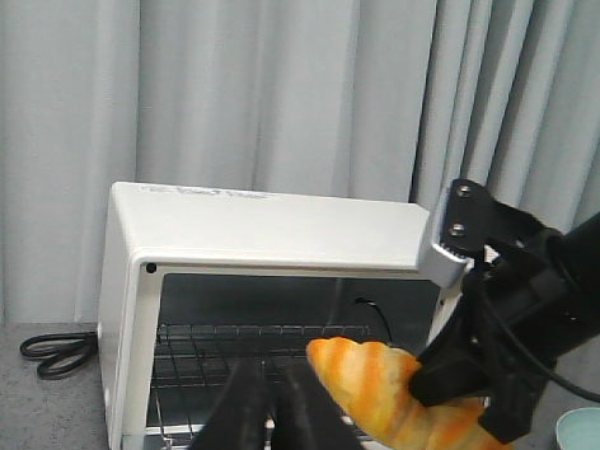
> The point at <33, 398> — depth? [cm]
59.2 centimetres.
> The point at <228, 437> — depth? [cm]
8.4 centimetres.
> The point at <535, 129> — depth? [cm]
89.4 centimetres.
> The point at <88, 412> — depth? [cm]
58.6 centimetres.
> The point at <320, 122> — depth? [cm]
78.4 centimetres.
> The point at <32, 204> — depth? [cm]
68.5 centimetres.
